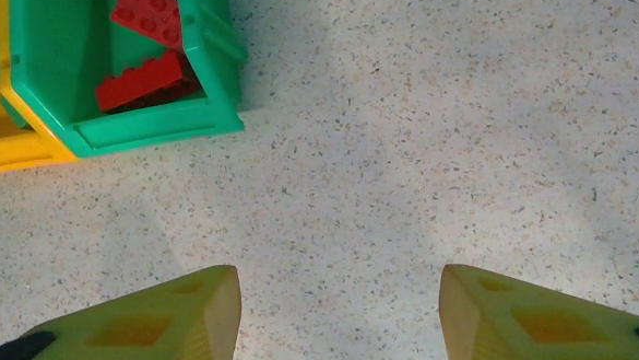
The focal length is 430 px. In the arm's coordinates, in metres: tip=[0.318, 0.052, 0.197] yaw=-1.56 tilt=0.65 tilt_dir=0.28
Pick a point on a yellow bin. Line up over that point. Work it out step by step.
Yellow bin: at (11, 148)
Going straight down, the gripper lands at: (395, 227)
Offset right in the image ≈ -0.256 m
Offset up in the image ≈ 0.054 m
Image right, in the arm's axes = (cos(yaw), sin(yaw)) = (cos(-1.56), sin(-1.56)) = (0.011, -1.000)
Image up, in the arm's axes = (-sin(yaw), cos(yaw)) = (1.000, 0.011)
Move = offset right · image right + offset up · image up = -0.256 · (0.011, -1.000) + 0.054 · (1.000, 0.011) = (0.051, 0.257) m
Target = tip + move = (0.318, 0.052) + (0.051, 0.257) = (0.369, 0.309) m
Length of the move = √(0.051² + 0.257²) = 0.262 m
Already lined up (within 0.02 m)? 0.262 ≥ 0.02, so no
